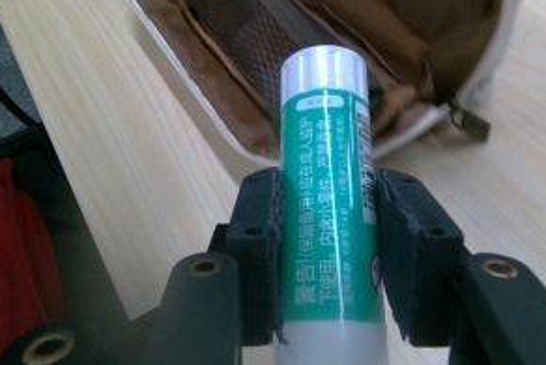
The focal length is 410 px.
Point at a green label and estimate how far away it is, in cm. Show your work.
Pixel: (330, 261)
Edges: (287, 205), (373, 204)
Size in pixels = √((373 − 287)² + (205 − 204)²) = 86 px
Actual size ≈ 2.0 cm
Depth = focal length × actual size / size in pixels = 410 × 2.0 / 86 = 9.5 cm
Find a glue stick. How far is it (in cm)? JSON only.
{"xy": [330, 350], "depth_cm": 8.0}
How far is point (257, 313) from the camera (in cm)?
7.8
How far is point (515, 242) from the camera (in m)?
0.167
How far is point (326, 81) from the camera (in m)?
0.112
